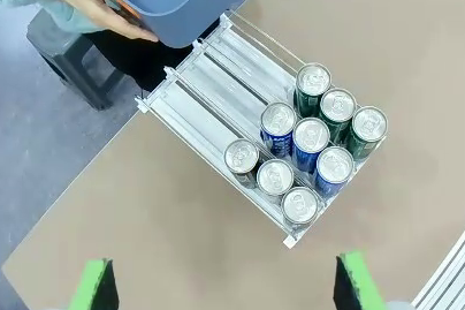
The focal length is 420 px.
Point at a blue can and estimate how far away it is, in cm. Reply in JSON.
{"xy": [279, 116], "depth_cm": 58.1}
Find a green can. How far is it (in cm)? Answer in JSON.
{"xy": [312, 78], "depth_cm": 59.1}
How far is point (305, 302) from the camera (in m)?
0.636
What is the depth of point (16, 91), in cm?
184.5
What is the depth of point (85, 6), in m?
0.506
